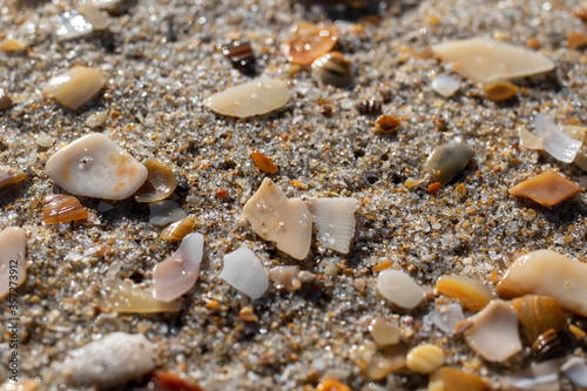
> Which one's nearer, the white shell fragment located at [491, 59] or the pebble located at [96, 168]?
The pebble.
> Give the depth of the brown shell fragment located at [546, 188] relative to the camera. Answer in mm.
Approximately 134 mm.
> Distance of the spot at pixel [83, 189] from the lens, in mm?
Approximately 128 mm.
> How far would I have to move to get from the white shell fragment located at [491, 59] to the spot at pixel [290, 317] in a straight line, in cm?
Approximately 6.4 cm.
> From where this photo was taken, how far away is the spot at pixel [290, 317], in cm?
Approximately 11.9 cm.
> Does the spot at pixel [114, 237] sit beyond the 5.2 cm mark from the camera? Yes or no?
Yes.
